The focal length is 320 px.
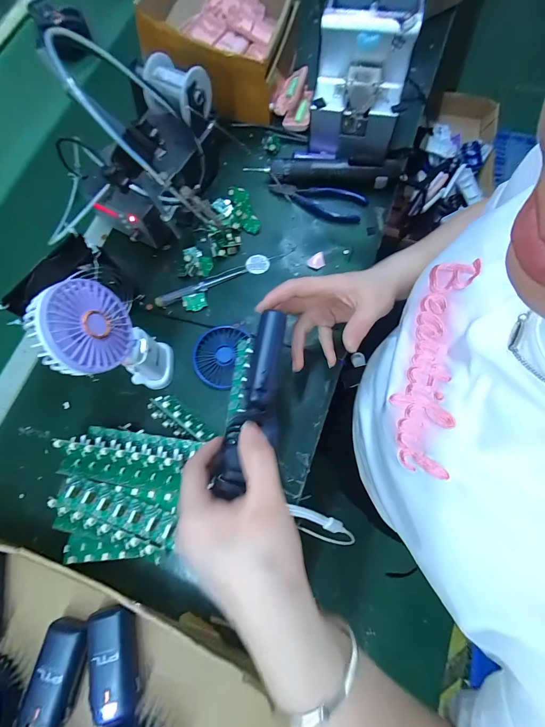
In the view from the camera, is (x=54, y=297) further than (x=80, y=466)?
No

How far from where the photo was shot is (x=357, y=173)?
18.97 inches

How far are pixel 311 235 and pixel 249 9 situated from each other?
424 millimetres

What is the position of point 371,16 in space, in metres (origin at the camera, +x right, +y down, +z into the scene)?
(0.127, -0.444, 0.403)

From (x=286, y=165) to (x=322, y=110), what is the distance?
0.084m

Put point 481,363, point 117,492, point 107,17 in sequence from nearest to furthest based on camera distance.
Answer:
point 481,363
point 117,492
point 107,17

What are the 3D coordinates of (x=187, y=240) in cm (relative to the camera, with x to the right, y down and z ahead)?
(-12.7, -18.4, 47.4)

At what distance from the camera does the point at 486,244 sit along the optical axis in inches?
10.18

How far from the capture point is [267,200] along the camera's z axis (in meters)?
0.507

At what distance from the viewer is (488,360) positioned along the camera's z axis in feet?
0.728

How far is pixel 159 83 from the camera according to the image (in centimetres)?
40.3

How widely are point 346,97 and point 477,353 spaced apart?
17.20 inches

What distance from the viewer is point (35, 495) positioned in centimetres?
39.7

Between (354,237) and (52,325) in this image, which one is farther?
(354,237)

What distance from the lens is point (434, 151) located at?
0.857 m

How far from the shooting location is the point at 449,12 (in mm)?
612

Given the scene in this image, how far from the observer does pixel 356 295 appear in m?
0.315

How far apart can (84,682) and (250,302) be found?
1.572 feet

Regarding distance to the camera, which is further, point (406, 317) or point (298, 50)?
point (298, 50)

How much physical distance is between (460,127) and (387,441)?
3.545 ft

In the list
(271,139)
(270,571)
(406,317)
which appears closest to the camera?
(270,571)

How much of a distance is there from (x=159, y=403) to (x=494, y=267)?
0.375 metres

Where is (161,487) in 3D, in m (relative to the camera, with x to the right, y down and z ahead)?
(-0.126, 0.140, 0.357)
